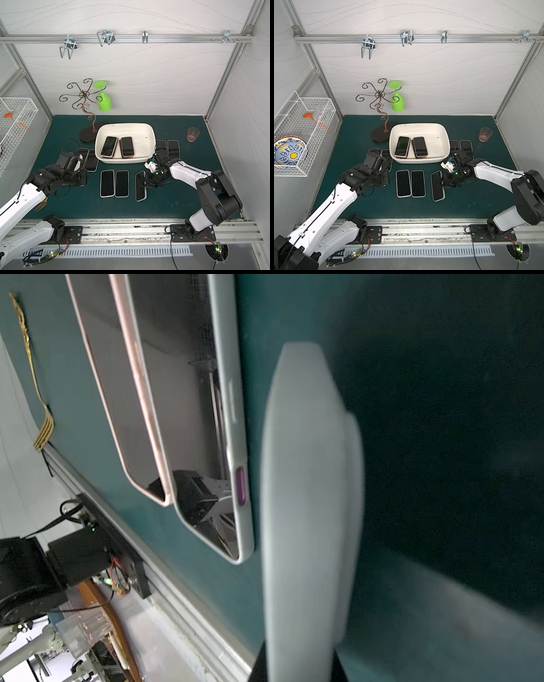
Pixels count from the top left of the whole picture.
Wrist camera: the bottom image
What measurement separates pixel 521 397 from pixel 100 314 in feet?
0.751

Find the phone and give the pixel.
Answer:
(300, 504)

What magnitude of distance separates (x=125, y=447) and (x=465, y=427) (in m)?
0.235

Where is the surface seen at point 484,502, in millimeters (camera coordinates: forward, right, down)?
(81, 60, 6)

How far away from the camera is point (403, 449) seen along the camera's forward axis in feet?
0.307

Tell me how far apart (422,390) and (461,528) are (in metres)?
0.040

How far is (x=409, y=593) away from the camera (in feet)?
0.355

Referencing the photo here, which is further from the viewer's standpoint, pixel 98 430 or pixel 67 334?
pixel 98 430

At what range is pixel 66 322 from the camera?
27.4cm

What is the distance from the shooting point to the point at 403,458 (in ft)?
0.310

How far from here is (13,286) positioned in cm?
36.6

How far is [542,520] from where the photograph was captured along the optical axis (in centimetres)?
7.3

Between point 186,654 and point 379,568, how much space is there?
1.074 feet

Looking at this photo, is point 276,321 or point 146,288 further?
point 146,288

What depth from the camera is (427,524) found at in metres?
0.095

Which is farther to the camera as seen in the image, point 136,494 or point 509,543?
point 136,494

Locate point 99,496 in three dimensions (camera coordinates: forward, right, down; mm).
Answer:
(426, -234, 24)

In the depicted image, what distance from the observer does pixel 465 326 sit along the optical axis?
73mm
